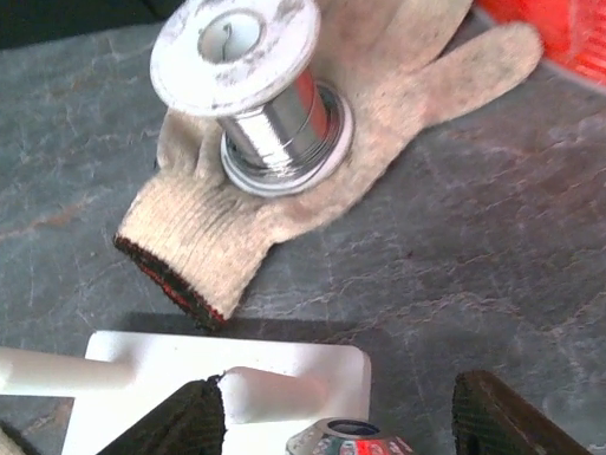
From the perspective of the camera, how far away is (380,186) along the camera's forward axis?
197 millimetres

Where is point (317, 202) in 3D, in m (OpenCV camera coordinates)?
(0.006, -0.010, 0.193)

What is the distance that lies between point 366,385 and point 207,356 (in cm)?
6.2

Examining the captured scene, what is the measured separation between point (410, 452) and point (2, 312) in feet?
0.70

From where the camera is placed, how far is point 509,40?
0.19 metres

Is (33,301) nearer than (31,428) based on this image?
No

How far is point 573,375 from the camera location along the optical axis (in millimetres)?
151

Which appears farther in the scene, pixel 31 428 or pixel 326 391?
pixel 31 428

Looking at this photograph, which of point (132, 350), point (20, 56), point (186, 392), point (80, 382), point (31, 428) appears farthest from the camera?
point (20, 56)

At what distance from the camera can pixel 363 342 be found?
0.18 meters

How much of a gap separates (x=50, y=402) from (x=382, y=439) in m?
0.16

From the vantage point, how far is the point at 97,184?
247 millimetres

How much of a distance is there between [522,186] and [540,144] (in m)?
0.02

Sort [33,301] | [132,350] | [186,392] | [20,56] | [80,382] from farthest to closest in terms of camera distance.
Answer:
1. [20,56]
2. [33,301]
3. [132,350]
4. [80,382]
5. [186,392]

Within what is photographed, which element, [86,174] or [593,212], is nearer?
[593,212]

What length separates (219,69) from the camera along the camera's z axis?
0.16m

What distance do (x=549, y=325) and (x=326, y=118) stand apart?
12.0 cm

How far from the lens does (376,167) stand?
0.19 metres

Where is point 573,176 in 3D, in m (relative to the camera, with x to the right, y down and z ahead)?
(0.105, -0.020, 0.174)

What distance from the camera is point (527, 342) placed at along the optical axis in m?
0.16

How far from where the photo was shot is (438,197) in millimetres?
188

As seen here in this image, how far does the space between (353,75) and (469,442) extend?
0.17 meters

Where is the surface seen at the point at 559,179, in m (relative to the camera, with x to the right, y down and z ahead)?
(0.100, -0.019, 0.175)
